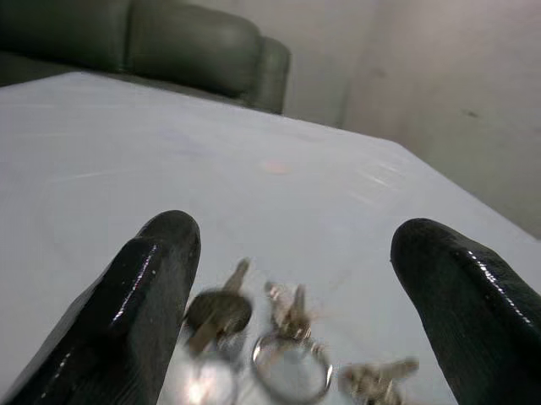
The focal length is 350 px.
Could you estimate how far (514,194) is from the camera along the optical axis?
819 mm

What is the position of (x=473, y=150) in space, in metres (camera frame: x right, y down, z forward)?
(0.528, -0.141, 0.914)

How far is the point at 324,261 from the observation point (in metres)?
0.327

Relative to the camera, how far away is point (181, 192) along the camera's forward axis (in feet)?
1.221

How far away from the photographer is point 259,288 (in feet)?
0.860

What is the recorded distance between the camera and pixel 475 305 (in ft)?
0.223

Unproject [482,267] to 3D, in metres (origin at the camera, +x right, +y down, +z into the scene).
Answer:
(0.042, 0.013, 0.071)

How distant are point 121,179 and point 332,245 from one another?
233 millimetres

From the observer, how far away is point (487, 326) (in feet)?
0.212

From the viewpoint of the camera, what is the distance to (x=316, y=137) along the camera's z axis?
0.803 meters

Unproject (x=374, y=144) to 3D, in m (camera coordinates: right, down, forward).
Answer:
(0.252, -0.150, 0.877)

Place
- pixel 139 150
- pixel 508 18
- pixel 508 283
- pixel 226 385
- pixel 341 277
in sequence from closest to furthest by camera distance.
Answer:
pixel 508 283 < pixel 226 385 < pixel 341 277 < pixel 139 150 < pixel 508 18

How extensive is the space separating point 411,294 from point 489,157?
94.2 centimetres

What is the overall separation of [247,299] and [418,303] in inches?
6.56

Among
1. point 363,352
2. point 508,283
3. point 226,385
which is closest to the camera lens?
point 508,283

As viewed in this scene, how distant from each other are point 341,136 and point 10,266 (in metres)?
0.756

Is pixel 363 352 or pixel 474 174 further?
pixel 474 174

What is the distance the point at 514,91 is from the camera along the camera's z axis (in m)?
0.847

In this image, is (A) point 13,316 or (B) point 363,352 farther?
(B) point 363,352

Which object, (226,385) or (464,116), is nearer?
(226,385)

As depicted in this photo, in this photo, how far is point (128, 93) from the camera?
752 millimetres

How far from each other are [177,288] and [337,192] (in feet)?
1.443
